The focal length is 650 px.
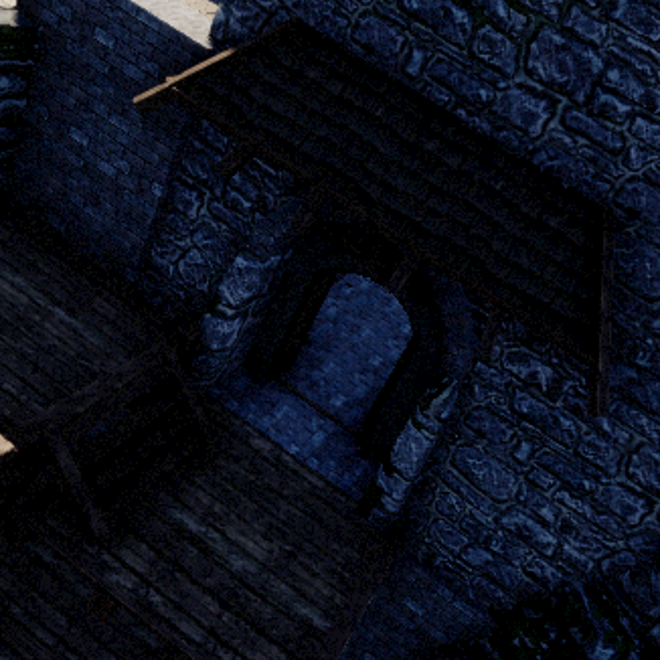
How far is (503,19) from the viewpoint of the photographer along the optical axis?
627cm

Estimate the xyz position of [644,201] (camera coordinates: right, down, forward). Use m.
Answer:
(3.35, -1.36, 6.33)

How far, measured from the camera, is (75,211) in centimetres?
1018

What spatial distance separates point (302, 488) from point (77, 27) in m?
6.97

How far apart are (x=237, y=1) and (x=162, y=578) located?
6.76 meters

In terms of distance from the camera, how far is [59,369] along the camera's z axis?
8721mm

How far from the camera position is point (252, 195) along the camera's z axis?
8.72 meters

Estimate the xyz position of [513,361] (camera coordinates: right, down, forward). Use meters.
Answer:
(2.28, 0.37, 7.85)

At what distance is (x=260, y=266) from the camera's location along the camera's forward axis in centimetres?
904

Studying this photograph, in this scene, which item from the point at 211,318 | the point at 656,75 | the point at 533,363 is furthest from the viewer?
the point at 211,318

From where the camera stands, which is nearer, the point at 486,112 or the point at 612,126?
the point at 612,126

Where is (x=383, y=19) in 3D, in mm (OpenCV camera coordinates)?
(600, -3514, 6903)

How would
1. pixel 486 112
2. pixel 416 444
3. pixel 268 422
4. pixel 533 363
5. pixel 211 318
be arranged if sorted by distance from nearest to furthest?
pixel 486 112 < pixel 533 363 < pixel 416 444 < pixel 211 318 < pixel 268 422

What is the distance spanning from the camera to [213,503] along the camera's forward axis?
9.09 meters

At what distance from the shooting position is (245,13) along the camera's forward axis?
770cm

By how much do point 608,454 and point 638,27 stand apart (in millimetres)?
4969

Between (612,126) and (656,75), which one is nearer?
(656,75)

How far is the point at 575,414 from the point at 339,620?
12.3 feet

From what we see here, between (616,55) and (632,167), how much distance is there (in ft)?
3.83

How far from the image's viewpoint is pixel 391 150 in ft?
23.2

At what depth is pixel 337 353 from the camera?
1224 cm

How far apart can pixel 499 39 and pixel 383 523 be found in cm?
664

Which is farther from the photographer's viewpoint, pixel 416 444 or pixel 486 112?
pixel 416 444
